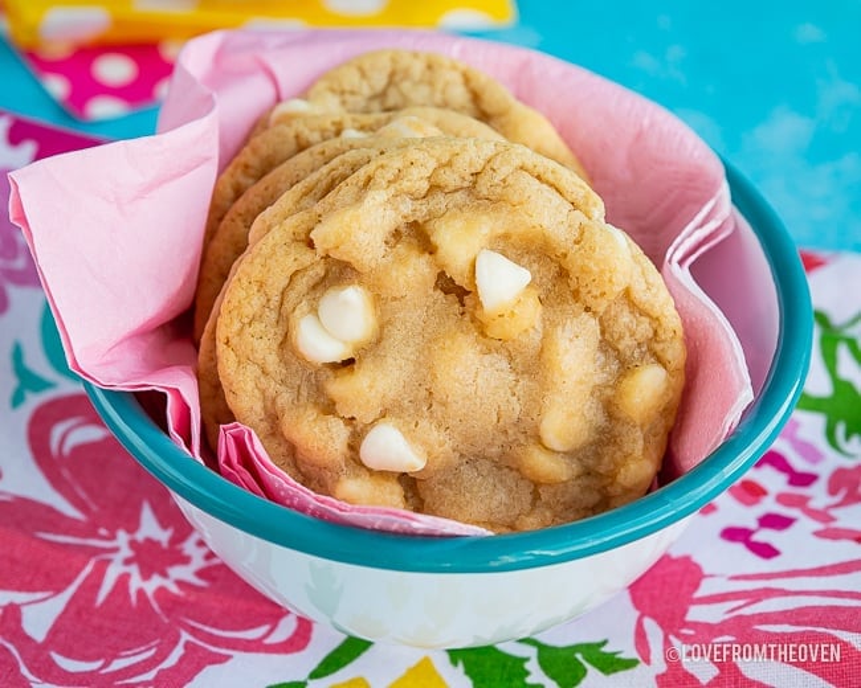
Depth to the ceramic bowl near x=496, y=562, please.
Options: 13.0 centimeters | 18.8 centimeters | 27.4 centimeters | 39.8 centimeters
27.4 centimeters
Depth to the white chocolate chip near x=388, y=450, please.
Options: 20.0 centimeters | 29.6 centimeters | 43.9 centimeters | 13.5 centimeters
29.6 centimeters
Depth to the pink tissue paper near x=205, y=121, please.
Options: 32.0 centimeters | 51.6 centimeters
32.0 centimeters
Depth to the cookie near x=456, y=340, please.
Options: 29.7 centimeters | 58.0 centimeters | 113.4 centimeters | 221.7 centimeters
29.7 centimeters
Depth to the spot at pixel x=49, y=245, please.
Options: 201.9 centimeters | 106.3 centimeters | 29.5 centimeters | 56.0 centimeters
29.5 centimeters
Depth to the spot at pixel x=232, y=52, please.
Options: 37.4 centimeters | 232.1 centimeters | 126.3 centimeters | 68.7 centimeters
37.4 centimeters
